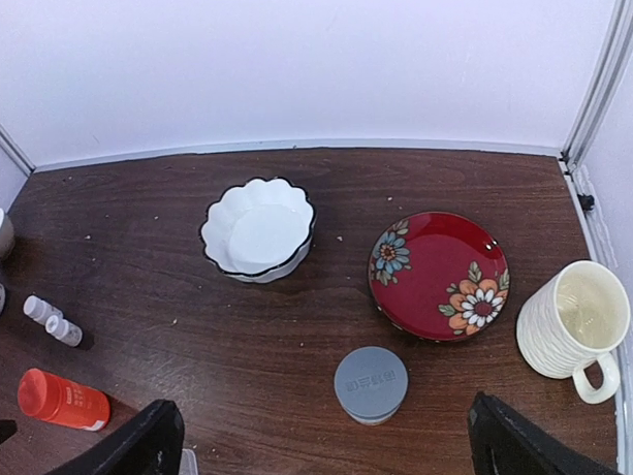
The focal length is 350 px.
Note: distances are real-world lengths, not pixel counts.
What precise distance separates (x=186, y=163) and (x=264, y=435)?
43.5 centimetres

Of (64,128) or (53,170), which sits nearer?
(64,128)

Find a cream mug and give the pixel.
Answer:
[570, 321]

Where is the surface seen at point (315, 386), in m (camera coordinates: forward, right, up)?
(0.332, -0.001, -0.150)

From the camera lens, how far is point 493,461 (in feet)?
0.253

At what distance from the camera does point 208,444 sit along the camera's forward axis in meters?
0.309

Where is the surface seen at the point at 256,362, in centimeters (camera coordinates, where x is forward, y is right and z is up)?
(35.3, -6.4, -13.3)

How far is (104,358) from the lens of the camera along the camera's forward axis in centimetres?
37.5

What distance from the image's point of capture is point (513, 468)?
2.67 inches

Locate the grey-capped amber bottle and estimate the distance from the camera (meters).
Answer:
(370, 384), 0.226 meters

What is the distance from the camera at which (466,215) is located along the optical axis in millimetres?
417

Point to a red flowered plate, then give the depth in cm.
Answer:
(438,274), 37.2 cm

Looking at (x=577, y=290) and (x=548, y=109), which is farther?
(x=548, y=109)

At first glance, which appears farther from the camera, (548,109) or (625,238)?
(548,109)

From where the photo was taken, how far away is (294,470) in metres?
0.286

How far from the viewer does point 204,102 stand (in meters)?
0.506

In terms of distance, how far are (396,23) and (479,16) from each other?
0.106m

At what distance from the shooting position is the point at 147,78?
1.556 ft

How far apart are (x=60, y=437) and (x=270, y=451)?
29.1cm

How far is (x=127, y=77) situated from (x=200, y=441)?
53.2 centimetres
